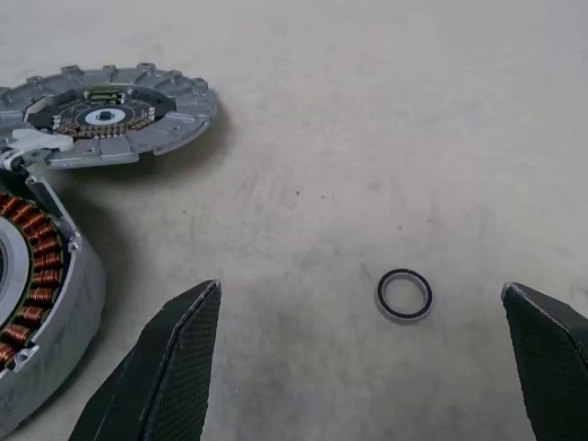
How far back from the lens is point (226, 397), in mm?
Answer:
125
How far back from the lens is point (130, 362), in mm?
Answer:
72
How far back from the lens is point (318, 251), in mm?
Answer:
156
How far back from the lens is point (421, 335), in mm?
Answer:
135
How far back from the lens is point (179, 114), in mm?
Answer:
179
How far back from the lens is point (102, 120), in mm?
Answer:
182
